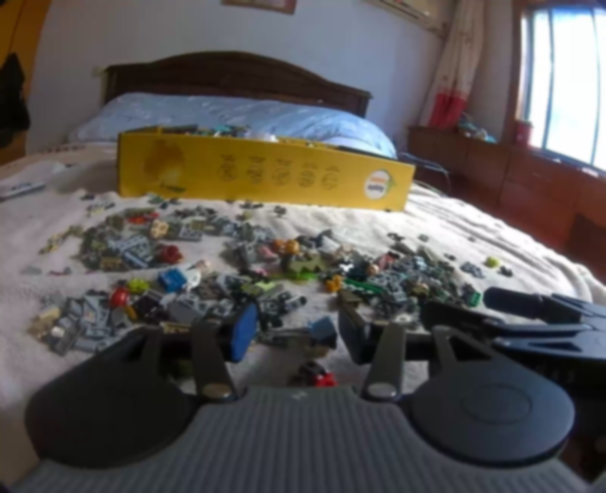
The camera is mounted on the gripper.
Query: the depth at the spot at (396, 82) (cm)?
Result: The camera is 214.1 centimeters from the spot at (396, 82).
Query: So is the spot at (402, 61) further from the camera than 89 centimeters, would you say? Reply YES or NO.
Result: YES
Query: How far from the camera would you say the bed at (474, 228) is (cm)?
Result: The camera is 48.9 centimeters from the bed at (474, 228).
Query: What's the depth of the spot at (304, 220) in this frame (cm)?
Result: Maybe 36.7 centimeters.
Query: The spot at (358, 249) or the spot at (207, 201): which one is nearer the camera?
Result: The spot at (358, 249), by the look of it.
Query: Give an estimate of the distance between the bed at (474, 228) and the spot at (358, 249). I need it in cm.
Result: ~34.0 centimeters
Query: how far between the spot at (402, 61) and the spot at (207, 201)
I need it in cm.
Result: Roughly 251.7 centimeters in a straight line.
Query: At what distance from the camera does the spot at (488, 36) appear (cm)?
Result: Close to 159.8 centimeters.
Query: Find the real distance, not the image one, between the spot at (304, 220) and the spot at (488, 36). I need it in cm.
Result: roughly 275.2 centimeters
